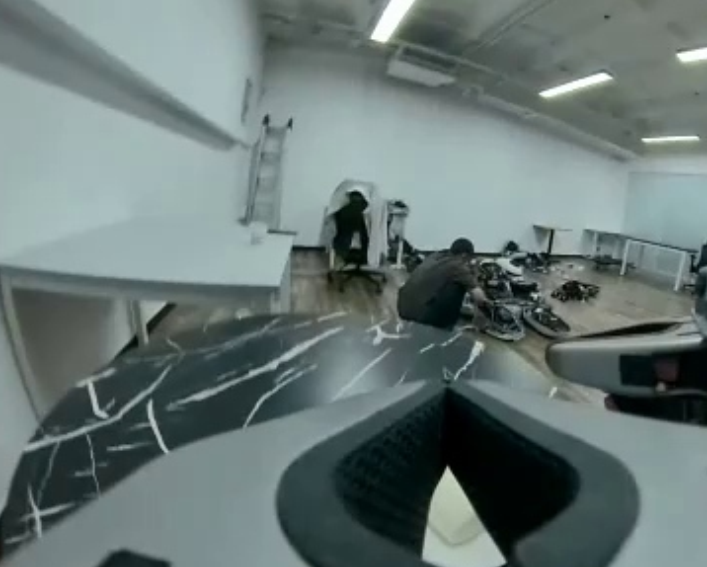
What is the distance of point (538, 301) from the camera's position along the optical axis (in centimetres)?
262.1

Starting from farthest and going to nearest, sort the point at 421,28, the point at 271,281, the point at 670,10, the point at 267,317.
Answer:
the point at 421,28 > the point at 670,10 > the point at 271,281 > the point at 267,317

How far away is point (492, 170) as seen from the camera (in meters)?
4.380

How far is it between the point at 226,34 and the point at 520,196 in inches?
190.49

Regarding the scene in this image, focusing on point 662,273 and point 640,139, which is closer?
point 662,273

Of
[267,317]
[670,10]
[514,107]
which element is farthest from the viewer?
[514,107]

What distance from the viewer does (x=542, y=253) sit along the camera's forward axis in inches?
187.71

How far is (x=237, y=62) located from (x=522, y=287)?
3.888 meters

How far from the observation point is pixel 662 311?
7.734 feet

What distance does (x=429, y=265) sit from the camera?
2.045 m

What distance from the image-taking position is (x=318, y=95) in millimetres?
3854

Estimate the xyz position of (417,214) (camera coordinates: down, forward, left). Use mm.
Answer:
(-1071, 4456, -966)

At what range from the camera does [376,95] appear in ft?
12.870

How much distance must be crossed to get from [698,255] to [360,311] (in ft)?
17.557

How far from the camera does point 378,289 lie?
3.157 m

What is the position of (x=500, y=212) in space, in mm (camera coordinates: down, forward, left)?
(-1213, 4574, -2494)

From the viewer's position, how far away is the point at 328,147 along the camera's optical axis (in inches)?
160.77

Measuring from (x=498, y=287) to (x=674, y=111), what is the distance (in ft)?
15.685

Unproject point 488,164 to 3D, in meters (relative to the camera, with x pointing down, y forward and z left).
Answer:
(-1.993, 4.350, -2.198)

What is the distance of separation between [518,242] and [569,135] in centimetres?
250.8

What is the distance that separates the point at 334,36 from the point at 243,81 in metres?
1.335

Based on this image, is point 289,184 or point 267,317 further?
point 289,184

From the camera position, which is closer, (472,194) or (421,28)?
(421,28)
